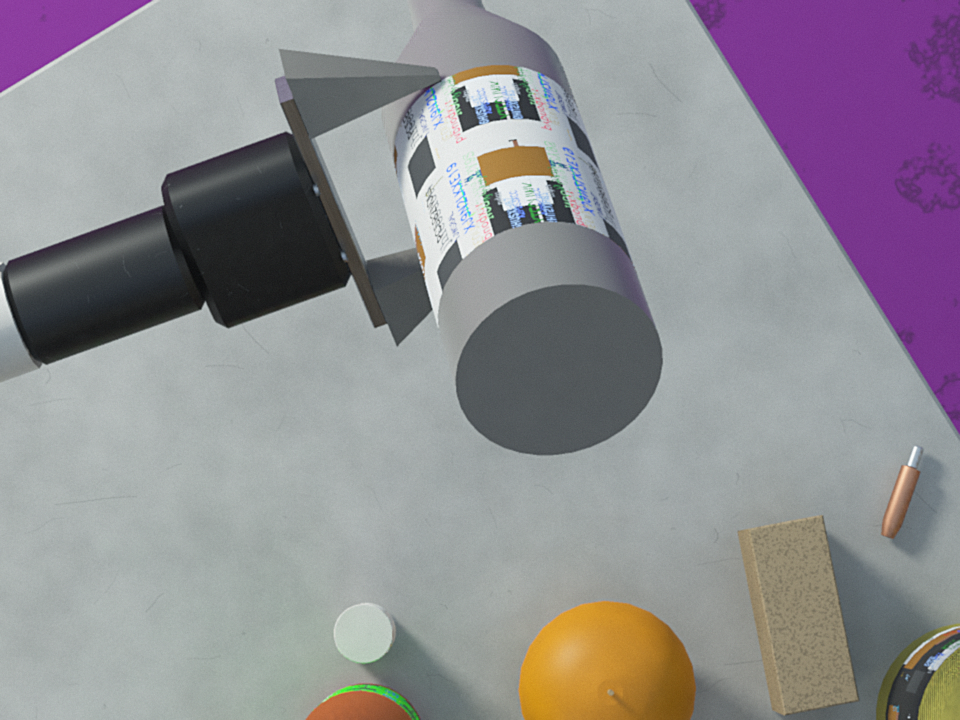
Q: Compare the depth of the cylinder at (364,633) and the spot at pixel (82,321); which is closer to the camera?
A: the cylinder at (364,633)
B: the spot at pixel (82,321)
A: B
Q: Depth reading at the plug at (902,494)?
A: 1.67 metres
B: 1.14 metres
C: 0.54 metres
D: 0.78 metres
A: A
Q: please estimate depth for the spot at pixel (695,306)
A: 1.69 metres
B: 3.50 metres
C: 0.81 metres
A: A
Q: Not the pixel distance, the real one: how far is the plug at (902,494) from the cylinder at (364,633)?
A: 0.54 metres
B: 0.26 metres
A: B
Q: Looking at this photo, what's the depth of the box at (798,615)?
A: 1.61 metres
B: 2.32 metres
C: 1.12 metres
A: A
